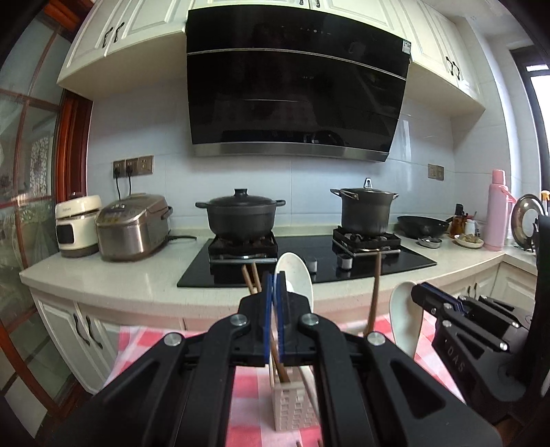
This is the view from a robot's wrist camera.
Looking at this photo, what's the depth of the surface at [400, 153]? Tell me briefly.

Approximately 39.6 in.

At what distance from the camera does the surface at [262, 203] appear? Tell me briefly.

It's roughly 25.3 in from the lens.

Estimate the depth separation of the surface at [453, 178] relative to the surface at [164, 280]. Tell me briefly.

Roughly 22.7 in farther from the camera.

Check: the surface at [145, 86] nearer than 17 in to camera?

No.

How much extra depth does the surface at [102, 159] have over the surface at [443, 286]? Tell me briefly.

That's about 12.9 in.

